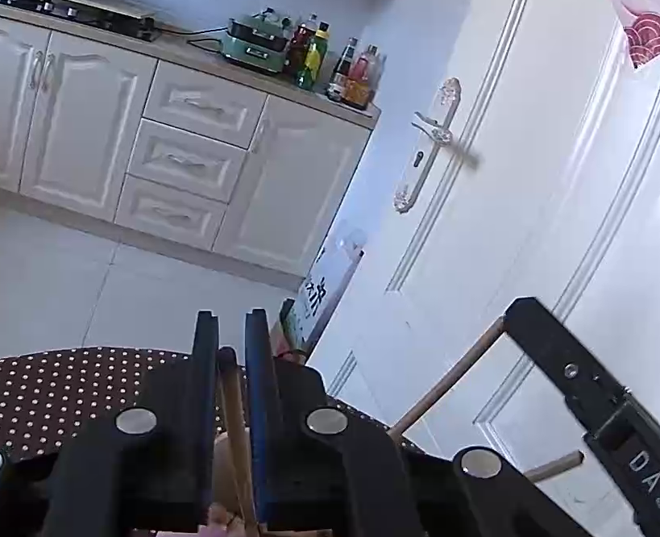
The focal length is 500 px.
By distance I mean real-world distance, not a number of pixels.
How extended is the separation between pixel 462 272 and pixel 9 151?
1.658 m

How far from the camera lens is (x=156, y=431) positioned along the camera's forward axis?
0.076m

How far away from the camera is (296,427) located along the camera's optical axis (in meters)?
0.082

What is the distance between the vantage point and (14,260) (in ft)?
4.637

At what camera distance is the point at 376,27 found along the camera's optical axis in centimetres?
194.3

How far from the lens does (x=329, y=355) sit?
1.005m

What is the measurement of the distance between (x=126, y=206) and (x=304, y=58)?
0.892 meters

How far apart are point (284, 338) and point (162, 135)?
2.723 feet

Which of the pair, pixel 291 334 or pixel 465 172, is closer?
pixel 465 172

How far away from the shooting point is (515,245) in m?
0.645

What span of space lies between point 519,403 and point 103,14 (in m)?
1.782

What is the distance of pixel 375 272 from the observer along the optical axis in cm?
92.7

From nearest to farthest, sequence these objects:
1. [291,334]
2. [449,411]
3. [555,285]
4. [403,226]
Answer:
[555,285] < [449,411] < [403,226] < [291,334]

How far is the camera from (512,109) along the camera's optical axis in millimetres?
679

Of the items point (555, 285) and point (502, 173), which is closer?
point (555, 285)

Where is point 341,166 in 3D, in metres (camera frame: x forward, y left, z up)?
(1.839, -0.046, 0.376)

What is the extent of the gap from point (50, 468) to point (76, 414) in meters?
0.319

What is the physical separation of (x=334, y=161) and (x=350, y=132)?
0.122 meters

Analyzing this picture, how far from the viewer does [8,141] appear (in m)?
1.526

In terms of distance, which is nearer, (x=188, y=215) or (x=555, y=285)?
(x=555, y=285)

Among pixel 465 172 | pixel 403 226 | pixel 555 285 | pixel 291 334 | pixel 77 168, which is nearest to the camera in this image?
pixel 555 285

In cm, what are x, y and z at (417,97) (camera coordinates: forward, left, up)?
(156.5, -30.0, 54.8)

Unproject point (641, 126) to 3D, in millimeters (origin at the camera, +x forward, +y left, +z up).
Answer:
(475, -364, 141)
